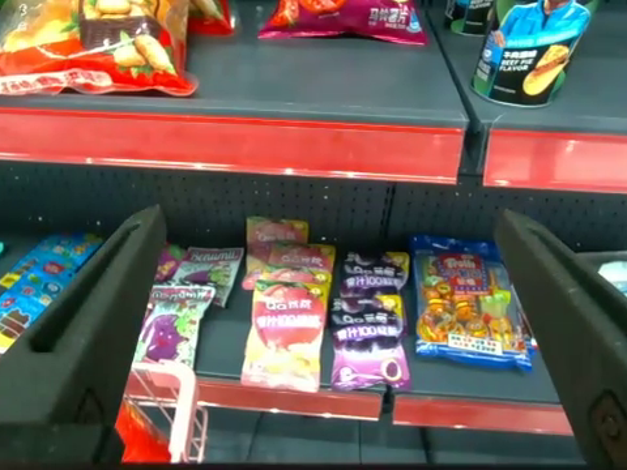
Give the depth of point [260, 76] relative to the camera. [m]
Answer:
0.362 m
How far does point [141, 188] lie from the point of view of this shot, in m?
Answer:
0.733 m
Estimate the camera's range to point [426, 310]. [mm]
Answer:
648 mm
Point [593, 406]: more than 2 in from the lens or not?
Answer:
yes
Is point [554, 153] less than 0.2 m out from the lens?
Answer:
no
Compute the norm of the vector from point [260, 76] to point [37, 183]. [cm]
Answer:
58.2 cm
